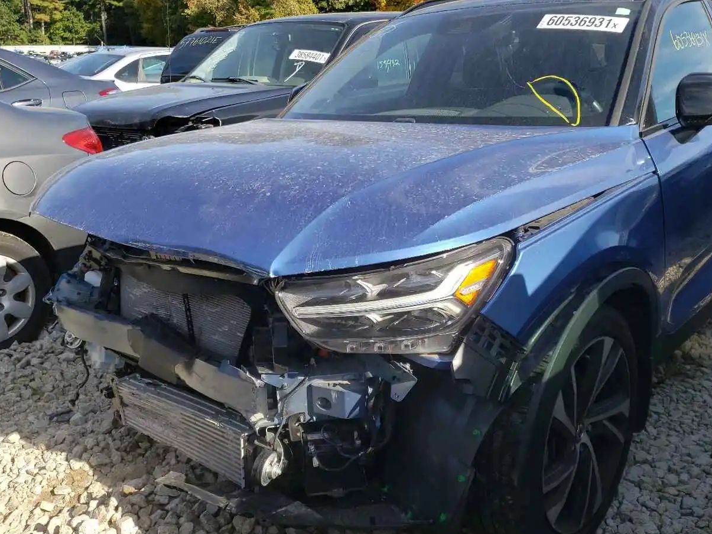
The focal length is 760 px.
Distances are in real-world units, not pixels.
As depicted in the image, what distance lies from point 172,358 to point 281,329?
1.41ft

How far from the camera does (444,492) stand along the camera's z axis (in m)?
2.10

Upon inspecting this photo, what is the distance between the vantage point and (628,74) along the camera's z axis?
117 inches

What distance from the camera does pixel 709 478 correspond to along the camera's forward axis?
3.16 metres

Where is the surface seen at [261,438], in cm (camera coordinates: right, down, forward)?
(-28, 50, 222)

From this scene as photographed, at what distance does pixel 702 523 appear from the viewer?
2.87 m

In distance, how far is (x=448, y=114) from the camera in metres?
3.20

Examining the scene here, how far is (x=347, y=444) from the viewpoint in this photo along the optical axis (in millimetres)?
2163

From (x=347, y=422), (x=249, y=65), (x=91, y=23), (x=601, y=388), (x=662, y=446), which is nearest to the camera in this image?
(x=347, y=422)

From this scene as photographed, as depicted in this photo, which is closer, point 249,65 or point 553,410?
point 553,410

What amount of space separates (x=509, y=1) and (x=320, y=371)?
2.31 metres

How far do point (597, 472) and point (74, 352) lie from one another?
3.03 metres

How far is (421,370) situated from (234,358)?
0.62 meters

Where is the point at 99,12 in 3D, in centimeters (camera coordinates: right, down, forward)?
(-2446, -2426, 7455)

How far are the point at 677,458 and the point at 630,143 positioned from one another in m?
1.47

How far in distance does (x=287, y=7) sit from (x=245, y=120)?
26933mm

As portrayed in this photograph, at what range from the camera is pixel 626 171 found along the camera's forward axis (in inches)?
105

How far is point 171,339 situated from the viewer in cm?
250

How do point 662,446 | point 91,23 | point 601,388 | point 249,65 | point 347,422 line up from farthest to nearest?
point 91,23 > point 249,65 > point 662,446 > point 601,388 > point 347,422

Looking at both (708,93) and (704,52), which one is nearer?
(708,93)

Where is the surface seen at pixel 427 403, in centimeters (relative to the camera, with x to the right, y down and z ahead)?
(20, 39, 213)

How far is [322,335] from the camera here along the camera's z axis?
2042 mm
